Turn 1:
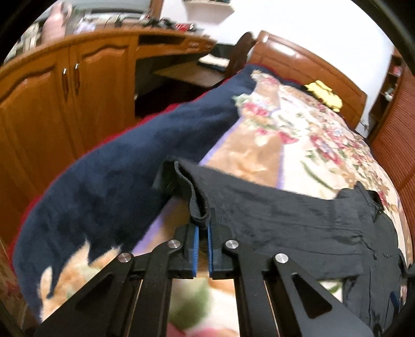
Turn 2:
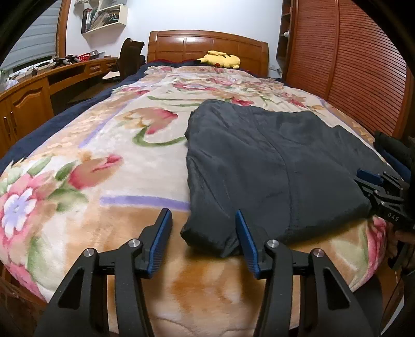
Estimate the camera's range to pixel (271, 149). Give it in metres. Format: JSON {"estimate_m": 0.157}
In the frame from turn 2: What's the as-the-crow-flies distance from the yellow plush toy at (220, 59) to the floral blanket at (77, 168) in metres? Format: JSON {"estimate_m": 1.676}
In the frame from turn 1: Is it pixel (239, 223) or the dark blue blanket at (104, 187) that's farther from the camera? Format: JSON {"estimate": "pixel (239, 223)"}
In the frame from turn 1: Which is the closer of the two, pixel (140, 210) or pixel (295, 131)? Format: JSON {"estimate": "pixel (140, 210)"}
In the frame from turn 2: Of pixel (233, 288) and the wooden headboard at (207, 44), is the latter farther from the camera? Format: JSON {"estimate": true}
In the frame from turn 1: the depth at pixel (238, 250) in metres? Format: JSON {"estimate_m": 0.073}
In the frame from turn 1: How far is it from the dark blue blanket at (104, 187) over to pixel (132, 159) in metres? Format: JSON {"estimate_m": 0.061}
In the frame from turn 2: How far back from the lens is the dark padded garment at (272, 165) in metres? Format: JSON {"estimate_m": 0.134}
